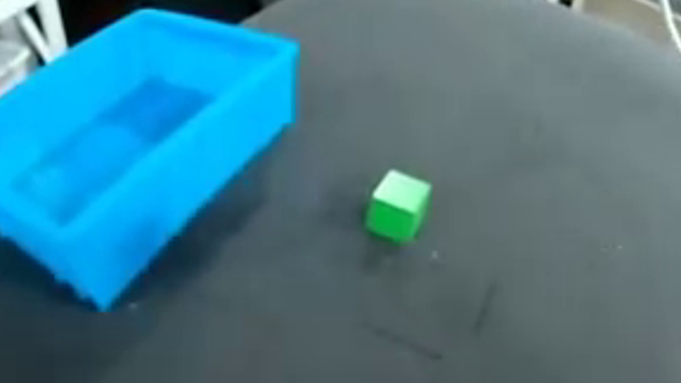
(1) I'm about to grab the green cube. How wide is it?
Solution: Something like 3.7 centimetres.
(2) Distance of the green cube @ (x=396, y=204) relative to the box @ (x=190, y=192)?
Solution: I'd say 13.0 centimetres.
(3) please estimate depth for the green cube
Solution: I'd estimate 30.4 centimetres.
